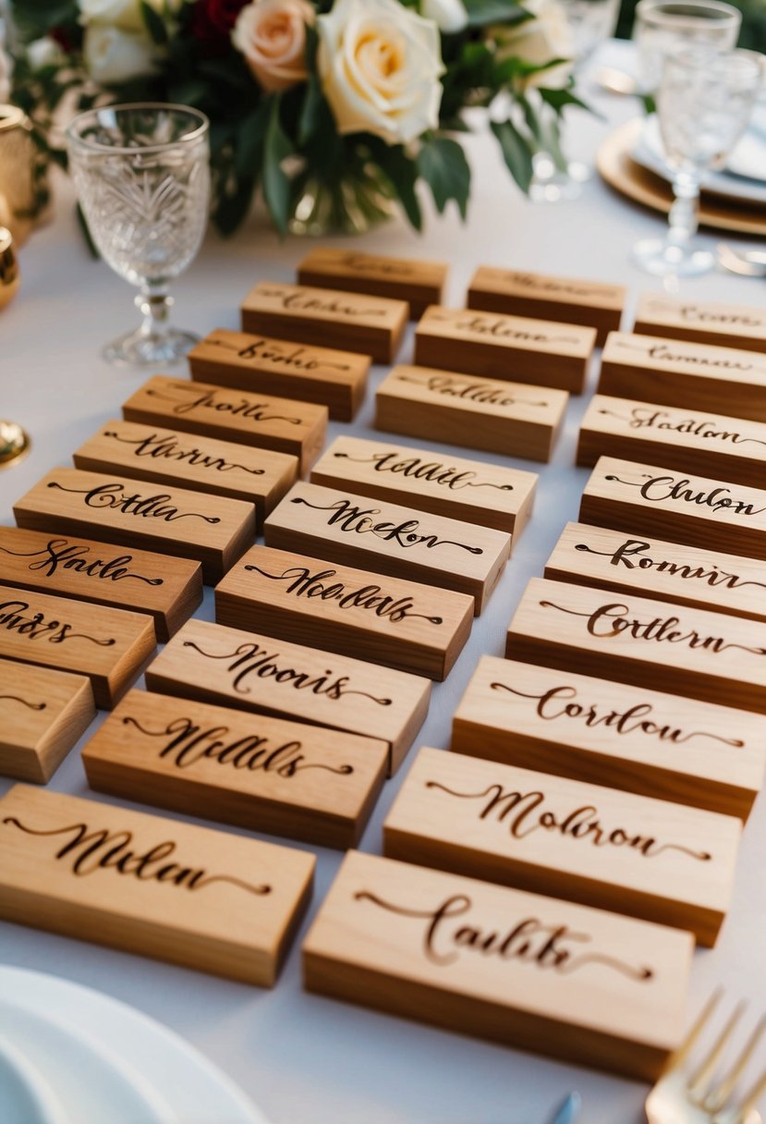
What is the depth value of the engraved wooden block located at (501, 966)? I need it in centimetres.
37.2 cm

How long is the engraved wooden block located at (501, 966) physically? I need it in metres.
0.090 m

